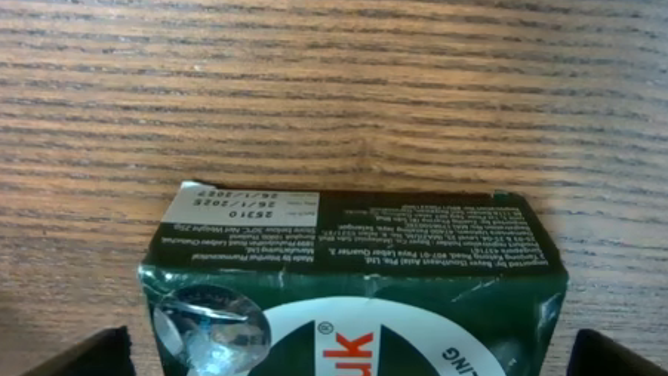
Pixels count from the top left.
Prompt: Can you tell me the distance from the gripper's fingers to the green box near column 353, row 284, in cm? No need to be exact. Digits only.
Response: 3

